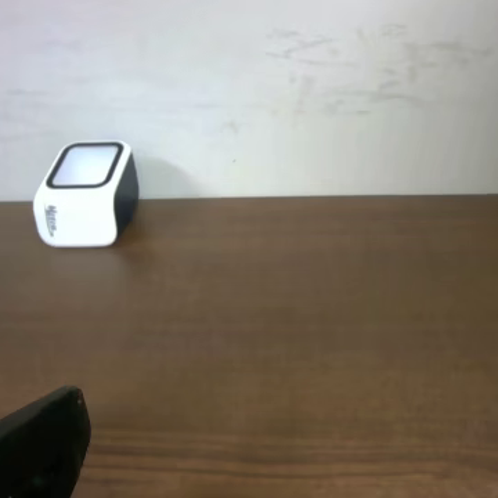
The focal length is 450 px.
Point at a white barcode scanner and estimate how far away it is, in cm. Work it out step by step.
Pixel: (86, 194)
Edge pixels: (36, 194), (137, 194)
Apparent span = 137 - 36 = 101 px
True span: about 11.5 cm
Distance from the camera = focal length * true span / apparent span = 450 * 11.5 / 101 = 51.2 cm
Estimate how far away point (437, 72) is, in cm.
55.5
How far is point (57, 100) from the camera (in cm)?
57.0
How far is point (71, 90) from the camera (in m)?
0.56
